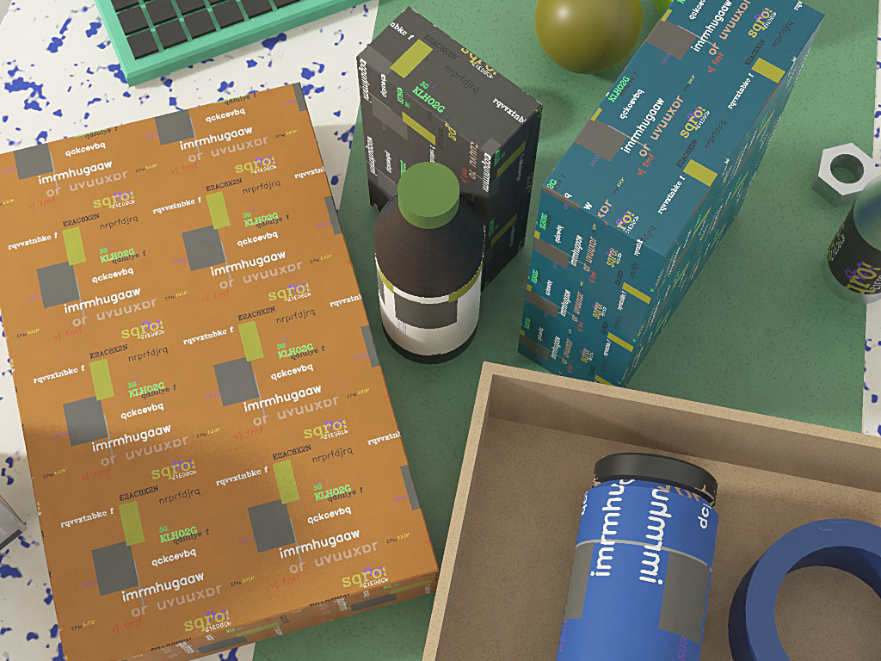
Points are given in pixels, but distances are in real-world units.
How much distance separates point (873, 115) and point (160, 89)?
0.449m

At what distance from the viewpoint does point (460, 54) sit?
723 millimetres

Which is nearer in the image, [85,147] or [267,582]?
[267,582]

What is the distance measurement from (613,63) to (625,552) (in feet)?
1.036

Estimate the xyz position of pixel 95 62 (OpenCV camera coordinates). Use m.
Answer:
(-0.220, -0.171, 0.915)

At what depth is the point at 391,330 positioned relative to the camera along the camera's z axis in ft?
2.674

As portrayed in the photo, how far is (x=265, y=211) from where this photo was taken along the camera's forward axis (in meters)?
0.817

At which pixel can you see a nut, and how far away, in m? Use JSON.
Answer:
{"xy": [848, 162], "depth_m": 0.880}

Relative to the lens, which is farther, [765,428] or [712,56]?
[765,428]

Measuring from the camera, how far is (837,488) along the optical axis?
2.655 ft

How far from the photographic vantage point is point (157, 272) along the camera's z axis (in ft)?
2.634

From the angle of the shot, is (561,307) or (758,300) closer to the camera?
(561,307)

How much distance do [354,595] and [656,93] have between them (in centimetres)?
29.4

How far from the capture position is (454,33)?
0.923 m

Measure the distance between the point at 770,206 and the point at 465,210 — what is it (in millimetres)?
244

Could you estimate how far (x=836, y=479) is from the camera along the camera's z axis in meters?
0.803

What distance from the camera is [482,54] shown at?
91.7 cm

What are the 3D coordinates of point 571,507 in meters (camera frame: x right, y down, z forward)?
(0.074, 0.099, 0.805)
